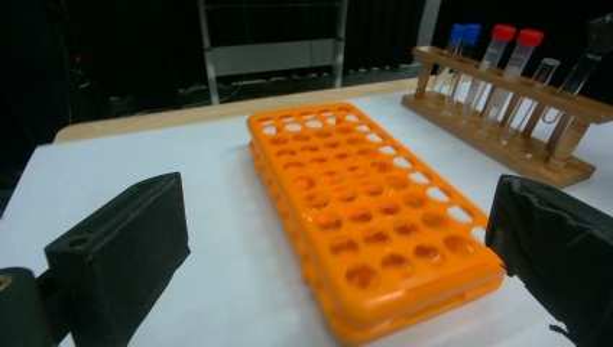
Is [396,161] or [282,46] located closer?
[396,161]

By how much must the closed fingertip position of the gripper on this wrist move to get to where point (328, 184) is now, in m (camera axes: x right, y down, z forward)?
(0.007, 0.000, 0.124)

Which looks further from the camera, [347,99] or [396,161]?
[347,99]

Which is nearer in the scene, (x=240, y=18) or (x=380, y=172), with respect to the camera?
(x=380, y=172)

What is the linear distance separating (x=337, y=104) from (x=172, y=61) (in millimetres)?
1418

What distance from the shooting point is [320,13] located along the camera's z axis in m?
2.053

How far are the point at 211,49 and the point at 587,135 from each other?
1.560m

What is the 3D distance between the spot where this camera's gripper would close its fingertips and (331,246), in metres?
0.086

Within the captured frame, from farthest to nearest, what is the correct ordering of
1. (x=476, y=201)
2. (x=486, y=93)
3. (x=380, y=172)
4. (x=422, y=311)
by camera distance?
(x=486, y=93) > (x=476, y=201) > (x=380, y=172) > (x=422, y=311)

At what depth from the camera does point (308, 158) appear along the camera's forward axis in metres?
0.268

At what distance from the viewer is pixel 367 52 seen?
98.20 inches

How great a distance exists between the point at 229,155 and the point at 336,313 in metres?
0.231

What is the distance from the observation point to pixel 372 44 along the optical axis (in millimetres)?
2467

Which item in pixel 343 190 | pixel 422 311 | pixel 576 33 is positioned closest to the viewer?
pixel 422 311

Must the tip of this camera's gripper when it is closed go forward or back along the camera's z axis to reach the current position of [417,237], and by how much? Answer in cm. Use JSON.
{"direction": "forward", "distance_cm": 8.5}

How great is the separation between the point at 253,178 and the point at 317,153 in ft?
0.274

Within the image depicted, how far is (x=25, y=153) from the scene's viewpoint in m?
1.169

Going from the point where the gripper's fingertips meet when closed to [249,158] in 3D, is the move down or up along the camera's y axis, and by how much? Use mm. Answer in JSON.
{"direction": "up", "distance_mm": 25}

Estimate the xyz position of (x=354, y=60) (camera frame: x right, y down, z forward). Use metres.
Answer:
(0.384, -0.906, 2.486)

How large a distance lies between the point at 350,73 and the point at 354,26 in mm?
347

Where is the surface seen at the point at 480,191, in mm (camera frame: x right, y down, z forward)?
(177, 18, 317)

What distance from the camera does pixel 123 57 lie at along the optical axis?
1606 mm

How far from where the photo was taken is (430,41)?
2.708m

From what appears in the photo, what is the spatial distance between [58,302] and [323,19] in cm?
229.4

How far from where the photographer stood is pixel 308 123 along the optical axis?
0.325 metres

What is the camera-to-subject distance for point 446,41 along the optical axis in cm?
145.8

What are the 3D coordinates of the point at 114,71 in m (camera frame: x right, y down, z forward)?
(-1.053, -0.565, 1.713)
